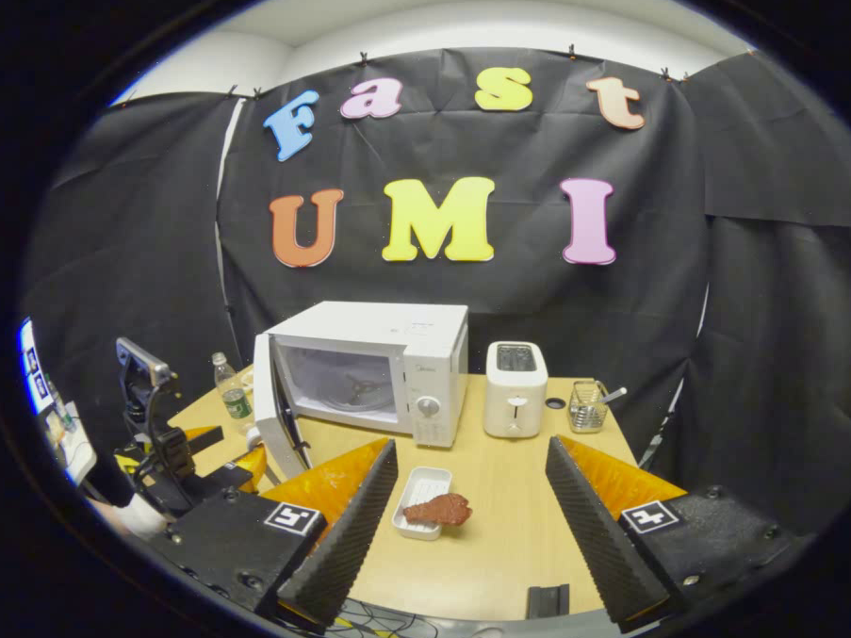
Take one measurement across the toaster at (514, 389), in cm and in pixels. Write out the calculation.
True span ≈ 11.8 cm
Endpoints: (486, 388), (546, 391)
Span in pixels = √((546 − 486)² + (391 − 388)²) = 60 px
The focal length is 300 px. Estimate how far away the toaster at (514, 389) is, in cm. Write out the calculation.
Distance = focal length × true span ÷ span in pixels = 300 × 11.8 ÷ 60 = 59.0 cm
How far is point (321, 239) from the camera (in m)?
0.92
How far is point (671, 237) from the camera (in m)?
0.74
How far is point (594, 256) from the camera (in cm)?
82.4
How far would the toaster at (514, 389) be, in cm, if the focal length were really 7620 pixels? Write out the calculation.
Distance = focal length × true span ÷ span in pixels = 7620 × 11.8 ÷ 60 = 1498.6 cm
